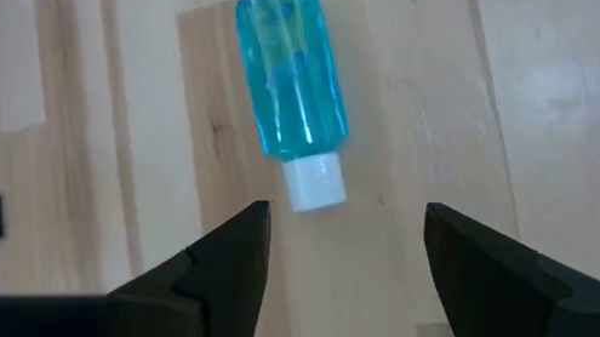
[request] move needed by the fingertips to reach the bottle at (279, 16), gripper frame
Write numbers in words.
[reply] left: two centimetres, up: five centimetres, forward: seven centimetres
[request] Which way must you shift to be aligned with the white cap at (312, 172): left or right?
[reply] left
[request] Is the white cap at (312, 172) beyond where the jaws end up after a 8.8 centimetres advance along their pointing direction?
[reply] no
